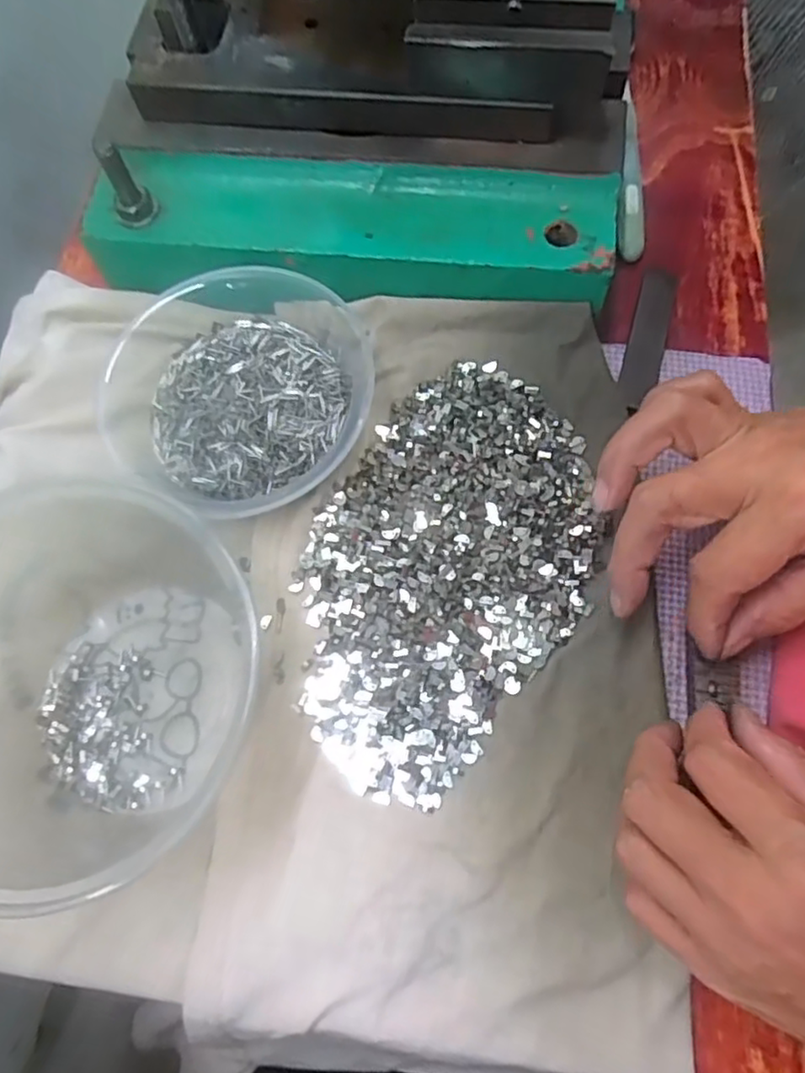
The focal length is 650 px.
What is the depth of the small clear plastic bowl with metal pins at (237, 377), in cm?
30.7
